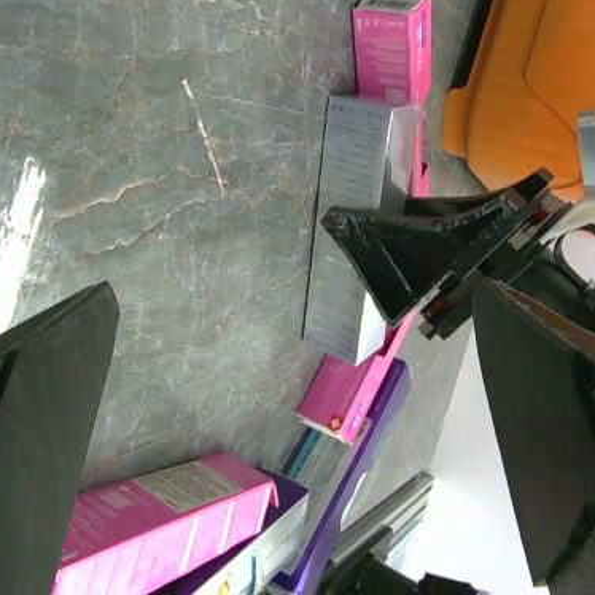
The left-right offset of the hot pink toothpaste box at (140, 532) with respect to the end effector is 6.5cm left.
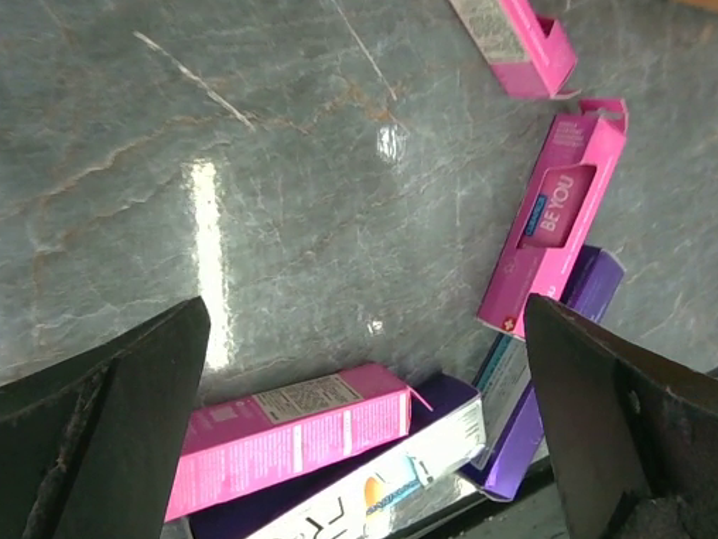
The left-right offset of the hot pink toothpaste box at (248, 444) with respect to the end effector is 5.9cm left.
